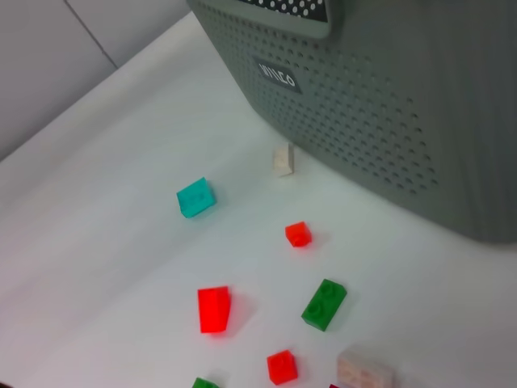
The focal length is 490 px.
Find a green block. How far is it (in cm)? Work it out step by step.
Position in the image: (318, 314)
Edges: (312, 325), (336, 284)
Size in pixels = √((336 − 312)² + (325 − 284)²) = 48 px
True size ≈ 3.2 cm
Distance = focal length × true size ÷ size in pixels = 490 × 3.2 ÷ 48 = 32.7 cm
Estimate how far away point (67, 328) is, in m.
0.436
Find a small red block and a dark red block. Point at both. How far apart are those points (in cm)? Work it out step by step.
Small red block: at (283, 371), depth ≈ 31.1 cm
Dark red block: at (299, 236), depth ≈ 36.9 cm
Offset in the image plane ≈ 8.1 cm
Depth offset = 36.9 − 31.1 = 5.8 cm
Total distance = √(offset in the image plane² + depth offset²) = √(8.1² + 5.8²) = 10.0 cm
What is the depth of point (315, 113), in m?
0.341
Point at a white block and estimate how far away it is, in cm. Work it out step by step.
Position in the image: (284, 155)
Edges: (273, 160), (293, 160)
Size in pixels = 293 − 273 = 20 px
True size ≈ 1.9 cm
Distance = focal length × true size ÷ size in pixels = 490 × 1.9 ÷ 20 = 46.5 cm
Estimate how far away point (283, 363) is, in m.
0.312
